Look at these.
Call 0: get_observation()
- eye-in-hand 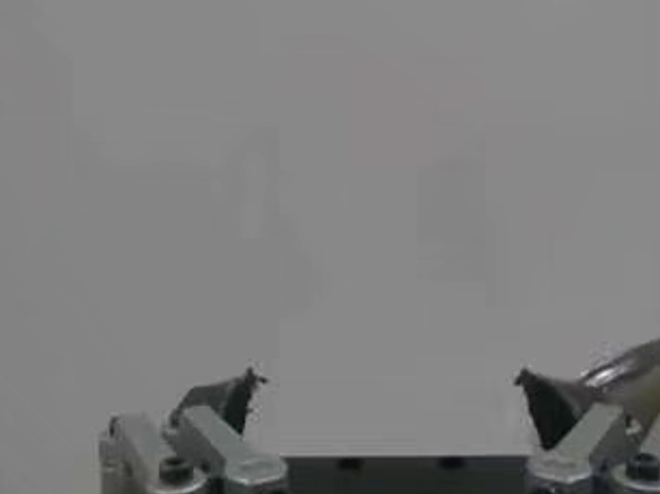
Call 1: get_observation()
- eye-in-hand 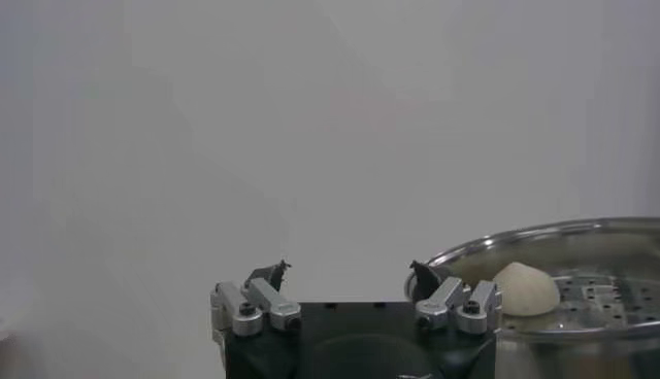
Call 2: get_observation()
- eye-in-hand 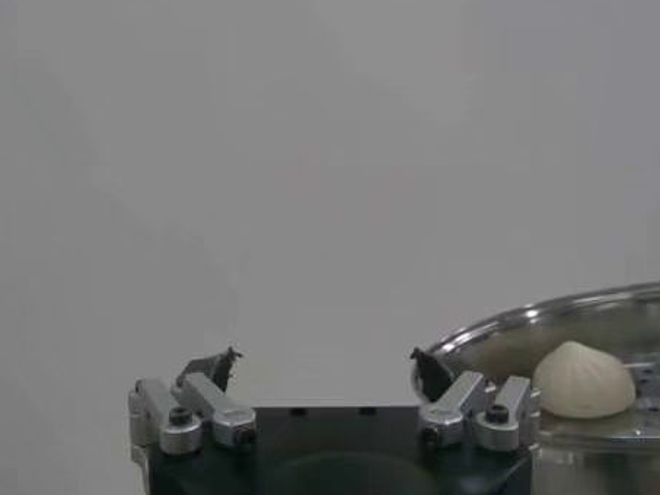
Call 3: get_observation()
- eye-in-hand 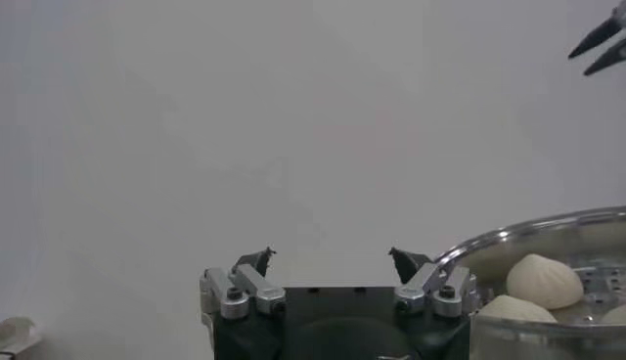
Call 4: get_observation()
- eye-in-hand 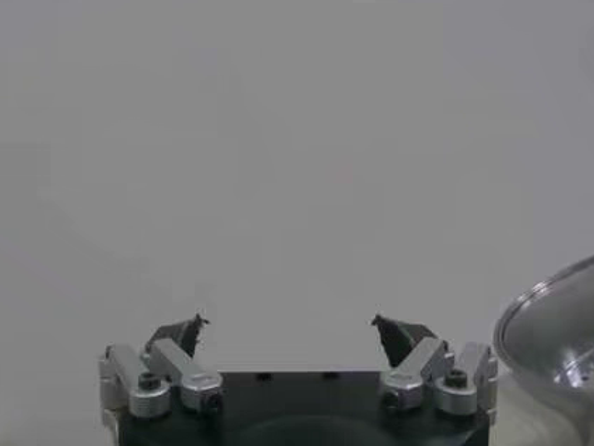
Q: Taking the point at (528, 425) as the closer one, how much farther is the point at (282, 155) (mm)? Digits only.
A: 307
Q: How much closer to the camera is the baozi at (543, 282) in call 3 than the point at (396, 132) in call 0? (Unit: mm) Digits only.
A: 250
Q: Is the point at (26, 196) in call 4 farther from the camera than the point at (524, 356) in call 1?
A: yes
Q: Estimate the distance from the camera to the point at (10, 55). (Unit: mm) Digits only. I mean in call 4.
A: 570
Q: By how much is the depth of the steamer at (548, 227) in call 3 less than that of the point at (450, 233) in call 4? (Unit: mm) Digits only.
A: 189
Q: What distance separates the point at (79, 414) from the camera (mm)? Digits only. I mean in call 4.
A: 611
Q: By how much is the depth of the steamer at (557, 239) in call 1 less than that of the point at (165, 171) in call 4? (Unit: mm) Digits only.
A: 148
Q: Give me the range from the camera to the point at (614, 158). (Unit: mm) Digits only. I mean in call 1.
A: 693
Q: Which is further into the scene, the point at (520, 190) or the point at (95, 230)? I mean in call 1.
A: point at (520, 190)
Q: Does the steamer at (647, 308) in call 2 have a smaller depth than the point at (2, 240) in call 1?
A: yes
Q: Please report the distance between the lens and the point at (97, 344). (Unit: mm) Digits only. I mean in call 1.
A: 590
